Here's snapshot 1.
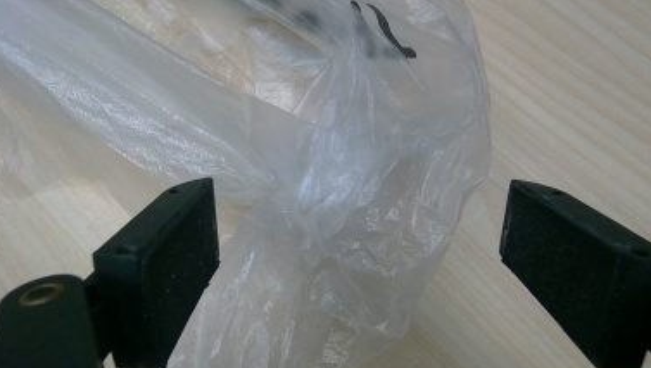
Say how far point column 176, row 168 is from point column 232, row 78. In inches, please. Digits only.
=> 2.1
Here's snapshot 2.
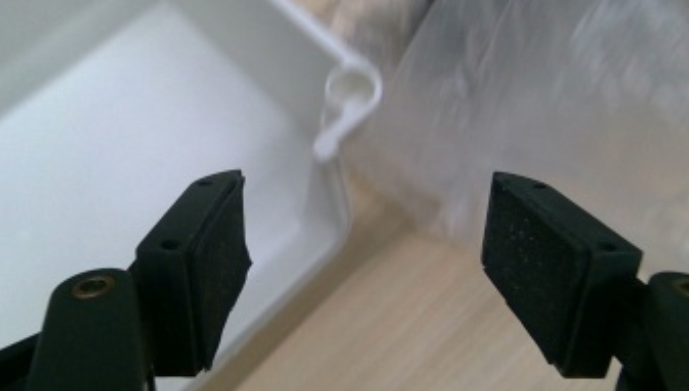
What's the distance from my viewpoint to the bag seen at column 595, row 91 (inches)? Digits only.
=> 9.7
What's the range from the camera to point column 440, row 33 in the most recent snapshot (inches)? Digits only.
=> 9.8
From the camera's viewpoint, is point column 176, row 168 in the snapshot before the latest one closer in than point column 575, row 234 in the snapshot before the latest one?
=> No.
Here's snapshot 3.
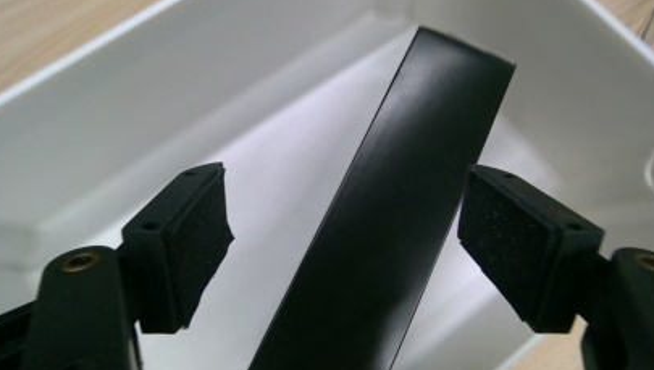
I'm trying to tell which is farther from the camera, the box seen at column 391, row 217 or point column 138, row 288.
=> box seen at column 391, row 217
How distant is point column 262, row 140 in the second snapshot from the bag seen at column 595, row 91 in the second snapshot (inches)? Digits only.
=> 7.2
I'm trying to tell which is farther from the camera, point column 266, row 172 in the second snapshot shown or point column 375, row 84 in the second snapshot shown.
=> point column 266, row 172 in the second snapshot shown
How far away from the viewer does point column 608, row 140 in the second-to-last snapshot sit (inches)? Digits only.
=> 9.4
